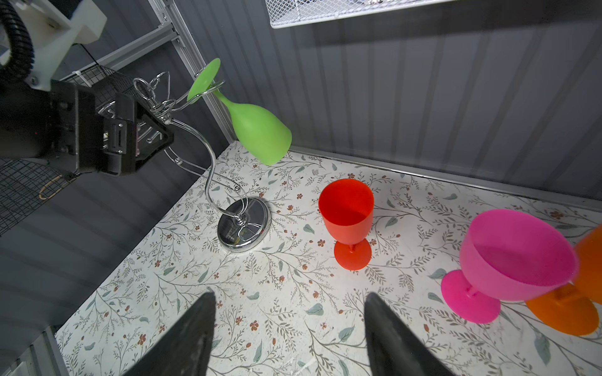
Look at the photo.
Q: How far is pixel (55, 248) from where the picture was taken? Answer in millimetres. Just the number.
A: 520
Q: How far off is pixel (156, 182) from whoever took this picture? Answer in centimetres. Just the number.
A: 68.1
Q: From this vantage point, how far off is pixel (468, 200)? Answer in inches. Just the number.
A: 17.2
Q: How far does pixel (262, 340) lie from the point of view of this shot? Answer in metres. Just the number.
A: 0.384
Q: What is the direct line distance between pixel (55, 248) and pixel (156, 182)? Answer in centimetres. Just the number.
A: 26.7
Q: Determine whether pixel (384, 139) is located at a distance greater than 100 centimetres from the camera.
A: no
